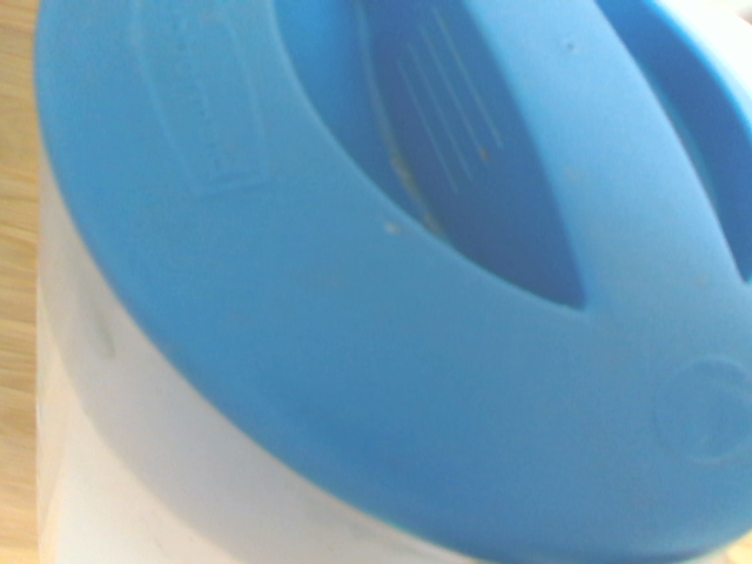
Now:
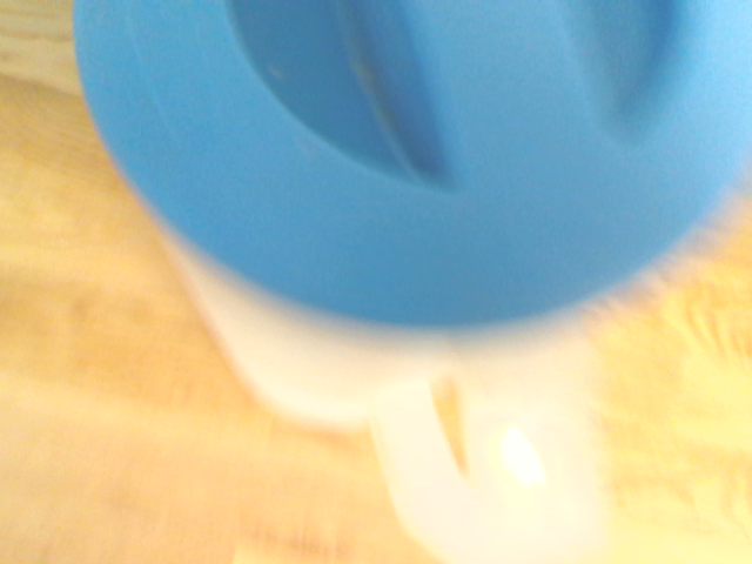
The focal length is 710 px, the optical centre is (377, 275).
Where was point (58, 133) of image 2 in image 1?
out of view
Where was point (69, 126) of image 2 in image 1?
out of view
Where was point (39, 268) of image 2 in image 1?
out of view
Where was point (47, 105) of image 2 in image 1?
out of view
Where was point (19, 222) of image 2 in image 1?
out of view
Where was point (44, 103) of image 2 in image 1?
out of view
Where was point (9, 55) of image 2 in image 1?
out of view
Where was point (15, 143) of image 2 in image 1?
out of view
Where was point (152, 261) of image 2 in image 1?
out of view
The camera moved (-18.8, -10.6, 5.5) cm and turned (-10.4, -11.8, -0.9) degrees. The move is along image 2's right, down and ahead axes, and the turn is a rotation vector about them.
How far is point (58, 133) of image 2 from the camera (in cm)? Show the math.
Match in image 1: out of view, so can't triangulate
Depth by eye: about 31.9 cm
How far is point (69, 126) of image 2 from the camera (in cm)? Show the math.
Match in image 1: out of view, so can't triangulate
Depth by eye: about 32.0 cm
